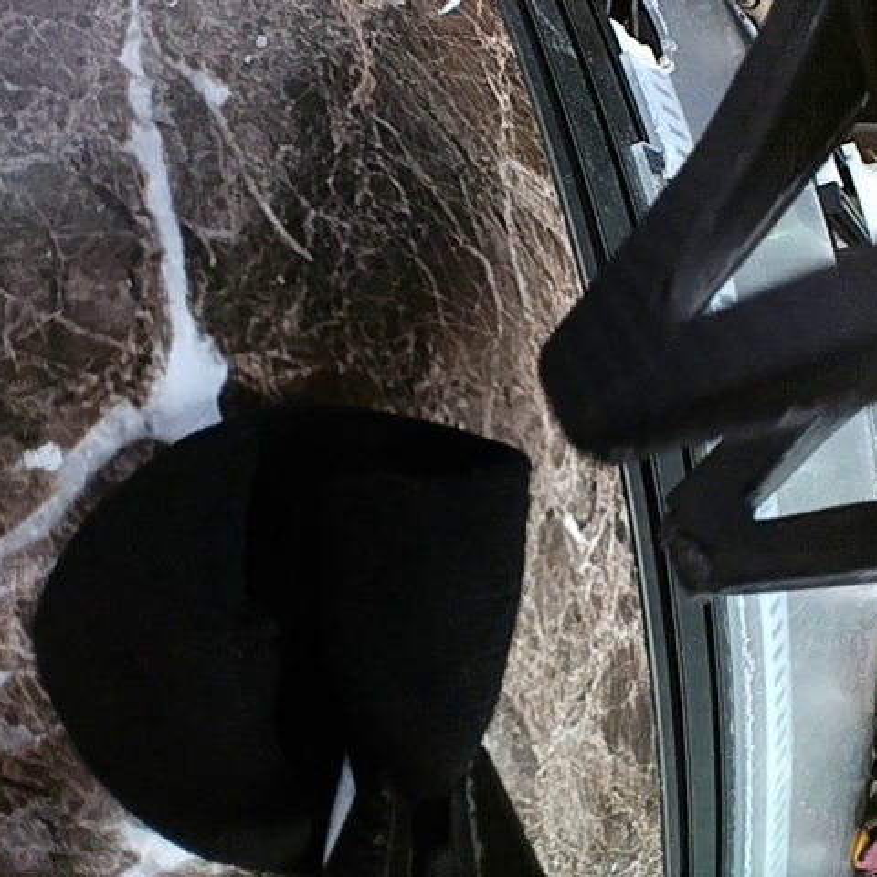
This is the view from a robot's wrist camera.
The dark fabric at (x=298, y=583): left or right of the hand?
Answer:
left
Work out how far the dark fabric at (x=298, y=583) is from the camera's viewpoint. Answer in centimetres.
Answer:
8.9
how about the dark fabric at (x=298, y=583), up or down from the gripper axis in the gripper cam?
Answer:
up
